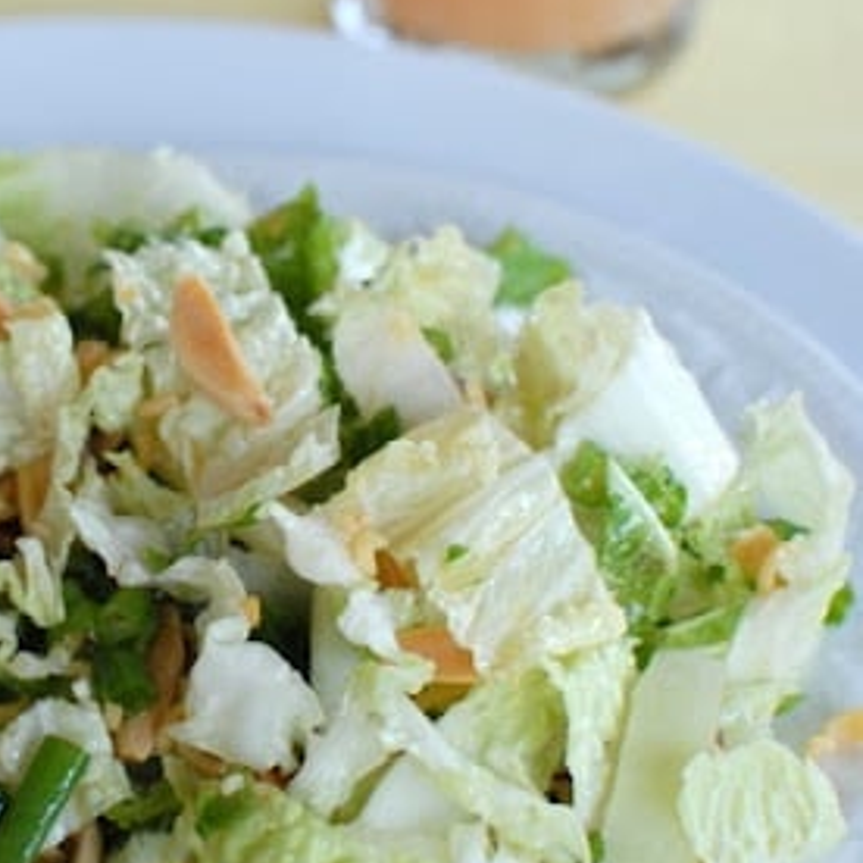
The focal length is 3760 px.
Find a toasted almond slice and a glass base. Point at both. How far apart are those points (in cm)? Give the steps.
Toasted almond slice: pixel (214, 351), depth ≈ 49.2 cm
Glass base: pixel (545, 64), depth ≈ 63.5 cm
Gap in the image plane ≈ 7.5 cm
Depth gap = 63.5 - 49.2 = 14.3 cm
Total distance = sqrt(gap in the image plane^2 + depth gap^2) = sqrt(7.5^2 + 14.3^2) = 16.1 cm
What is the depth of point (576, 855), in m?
0.463
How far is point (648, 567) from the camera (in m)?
0.482
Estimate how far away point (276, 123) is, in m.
0.589
